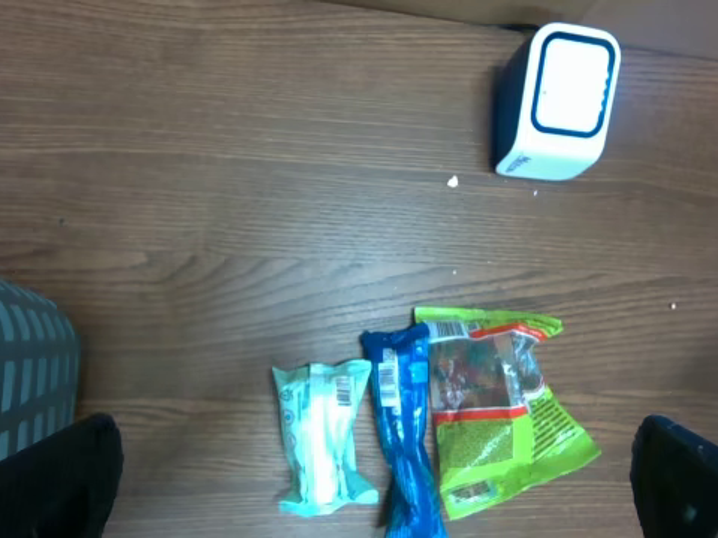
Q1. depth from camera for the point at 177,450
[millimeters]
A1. 408 mm

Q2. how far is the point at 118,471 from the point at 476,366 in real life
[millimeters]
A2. 364 mm

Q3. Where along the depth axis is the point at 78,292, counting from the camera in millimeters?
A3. 408 mm

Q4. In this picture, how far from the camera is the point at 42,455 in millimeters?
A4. 76 mm

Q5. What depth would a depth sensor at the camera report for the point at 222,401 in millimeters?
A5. 419 mm

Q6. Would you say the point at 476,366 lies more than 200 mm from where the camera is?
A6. Yep

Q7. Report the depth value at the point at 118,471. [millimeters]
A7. 95 mm

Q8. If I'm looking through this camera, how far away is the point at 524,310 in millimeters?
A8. 476 mm

